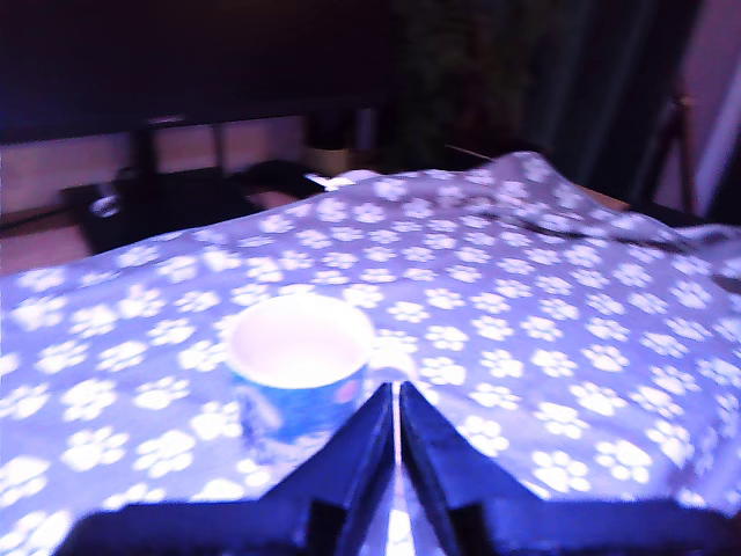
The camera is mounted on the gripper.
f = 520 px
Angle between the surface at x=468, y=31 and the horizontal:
87 deg
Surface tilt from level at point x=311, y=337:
82 deg
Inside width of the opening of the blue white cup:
78 mm
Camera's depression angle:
32 deg
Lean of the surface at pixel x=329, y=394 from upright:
2 deg
